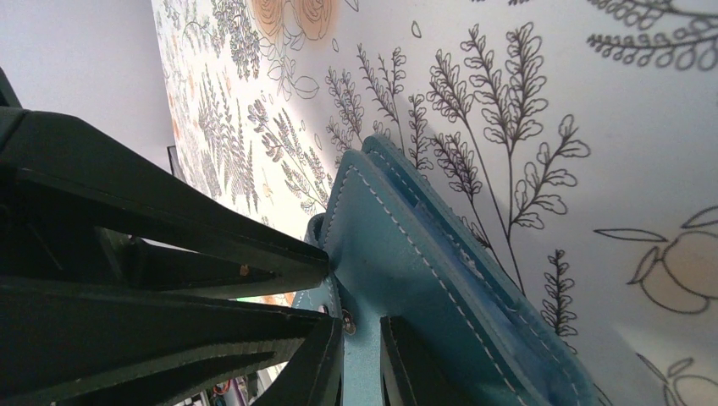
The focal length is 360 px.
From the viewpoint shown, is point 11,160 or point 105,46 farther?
point 105,46

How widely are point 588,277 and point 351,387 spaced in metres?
0.091

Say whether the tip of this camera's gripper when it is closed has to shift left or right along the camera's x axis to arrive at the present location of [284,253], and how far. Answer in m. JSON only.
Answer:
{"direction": "left", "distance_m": 0.023}

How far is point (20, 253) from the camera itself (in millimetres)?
85

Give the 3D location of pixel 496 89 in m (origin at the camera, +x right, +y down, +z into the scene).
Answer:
(0.026, -0.022, 0.069)

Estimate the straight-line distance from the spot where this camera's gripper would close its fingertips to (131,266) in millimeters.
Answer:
76

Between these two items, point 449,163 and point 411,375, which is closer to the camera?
point 411,375

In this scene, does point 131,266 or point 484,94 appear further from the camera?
point 131,266

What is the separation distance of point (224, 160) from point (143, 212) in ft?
0.683

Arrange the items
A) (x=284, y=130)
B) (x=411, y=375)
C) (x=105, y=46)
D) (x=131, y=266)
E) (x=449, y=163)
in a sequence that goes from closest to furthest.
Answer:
1. (x=411, y=375)
2. (x=449, y=163)
3. (x=131, y=266)
4. (x=284, y=130)
5. (x=105, y=46)

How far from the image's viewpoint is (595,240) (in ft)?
0.198

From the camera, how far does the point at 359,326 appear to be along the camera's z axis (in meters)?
0.107

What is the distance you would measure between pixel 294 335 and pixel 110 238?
5.4cm

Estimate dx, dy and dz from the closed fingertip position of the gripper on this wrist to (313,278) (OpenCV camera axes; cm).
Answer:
(-1.7, -1.1, 1.8)

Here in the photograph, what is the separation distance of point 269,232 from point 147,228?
0.097 ft

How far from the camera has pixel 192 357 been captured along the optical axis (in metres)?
0.077

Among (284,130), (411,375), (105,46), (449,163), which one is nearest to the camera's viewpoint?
(411,375)

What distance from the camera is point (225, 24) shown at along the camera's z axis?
20.1cm

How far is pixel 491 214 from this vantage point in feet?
0.255

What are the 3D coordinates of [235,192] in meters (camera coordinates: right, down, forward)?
(-0.095, -0.011, 0.276)

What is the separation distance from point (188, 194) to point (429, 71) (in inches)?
2.59

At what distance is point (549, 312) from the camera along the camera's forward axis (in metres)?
0.071

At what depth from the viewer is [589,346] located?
0.065 meters

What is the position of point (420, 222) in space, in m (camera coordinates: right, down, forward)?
(0.013, 0.003, 0.079)

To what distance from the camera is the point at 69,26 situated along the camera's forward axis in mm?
433

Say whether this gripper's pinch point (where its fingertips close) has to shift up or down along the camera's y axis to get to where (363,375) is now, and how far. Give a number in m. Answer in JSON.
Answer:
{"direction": "down", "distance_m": 0.020}

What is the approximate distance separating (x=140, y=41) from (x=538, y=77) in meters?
0.562
